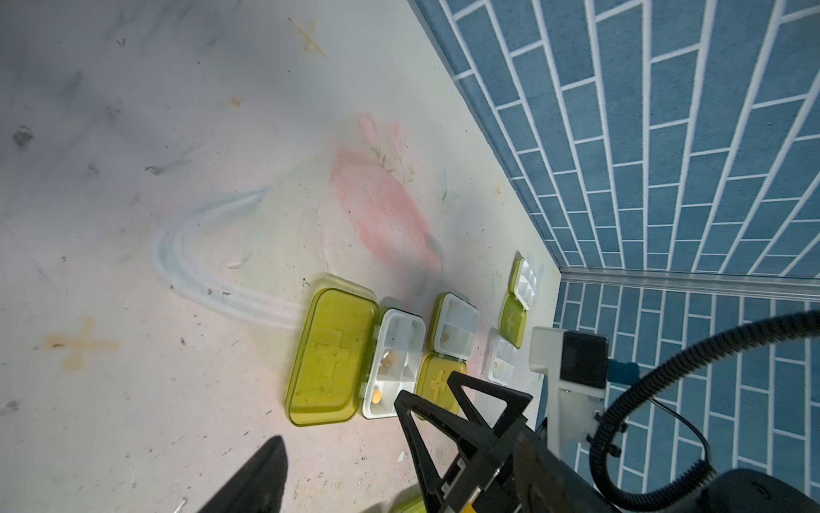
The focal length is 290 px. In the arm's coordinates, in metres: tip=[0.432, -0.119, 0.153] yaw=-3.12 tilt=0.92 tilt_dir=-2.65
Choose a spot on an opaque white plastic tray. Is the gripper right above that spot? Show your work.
Opaque white plastic tray: at (399, 340)
Spot straight below the gripper: (237, 345)
Error right in the image: about 0.137 m
Error up in the image: about -0.027 m
Image right, in the arm's axes = (cos(yaw), sin(yaw)) = (cos(-3.12), sin(-3.12)) = (-1.000, -0.022)
Image up, in the arm's axes = (-sin(yaw), cos(yaw)) = (0.022, -1.000)
Move = error right * image right + error up * image up = 0.137 * (-1.000, -0.022) + (-0.027) * (0.022, -1.000) = (-0.138, 0.024) m
Goal = tip + move = (0.432, -0.119) + (-0.138, 0.024) = (0.294, -0.095) m
Length of the move = sqrt((-0.138)^2 + 0.024^2) = 0.140 m
Lined up (within 0.02 m)? 0.140 >= 0.02, so no
